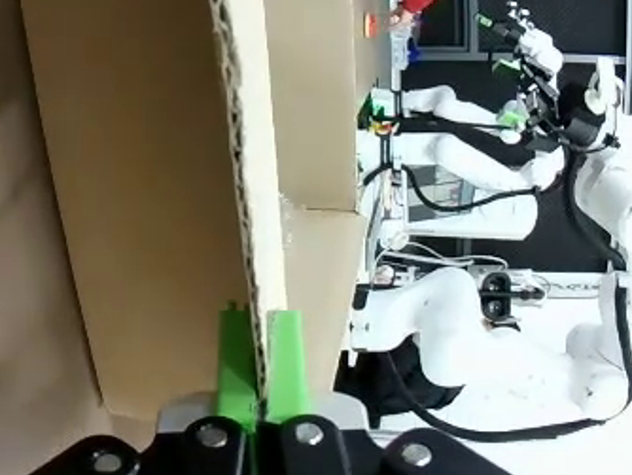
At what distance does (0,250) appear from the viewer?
0.754 ft

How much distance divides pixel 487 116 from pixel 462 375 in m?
2.08

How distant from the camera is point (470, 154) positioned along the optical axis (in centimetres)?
232.9

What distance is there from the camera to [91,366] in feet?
0.93

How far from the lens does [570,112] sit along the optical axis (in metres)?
0.97

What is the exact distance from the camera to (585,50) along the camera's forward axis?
183.24 inches

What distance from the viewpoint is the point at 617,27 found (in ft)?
14.81

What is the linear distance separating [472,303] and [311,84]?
0.78 meters

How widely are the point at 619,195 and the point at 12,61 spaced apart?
37.01 inches

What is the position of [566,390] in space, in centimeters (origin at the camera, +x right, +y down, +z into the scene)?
(47.8, 29.5, 123.1)

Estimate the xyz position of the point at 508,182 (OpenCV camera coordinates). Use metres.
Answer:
(0.665, -0.179, 2.307)

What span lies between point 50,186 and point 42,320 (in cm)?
5.5

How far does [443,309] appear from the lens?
3.945 ft

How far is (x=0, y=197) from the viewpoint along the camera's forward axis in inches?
8.97

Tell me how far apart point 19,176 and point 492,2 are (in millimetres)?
4932

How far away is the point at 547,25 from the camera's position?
4647 millimetres

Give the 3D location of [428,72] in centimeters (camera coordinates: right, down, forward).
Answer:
(87.6, -123.7, 509.5)
